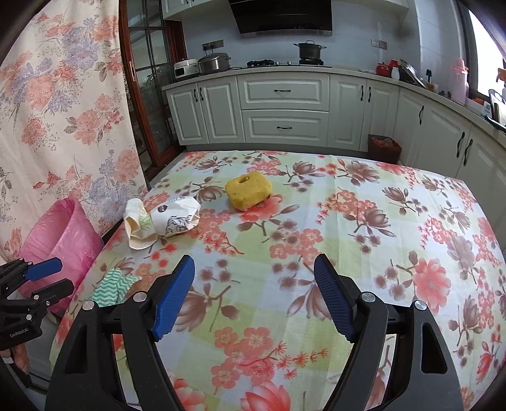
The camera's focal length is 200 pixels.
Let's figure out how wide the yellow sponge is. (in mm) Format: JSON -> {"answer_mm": 67}
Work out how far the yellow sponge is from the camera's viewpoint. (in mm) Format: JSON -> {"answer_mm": 297}
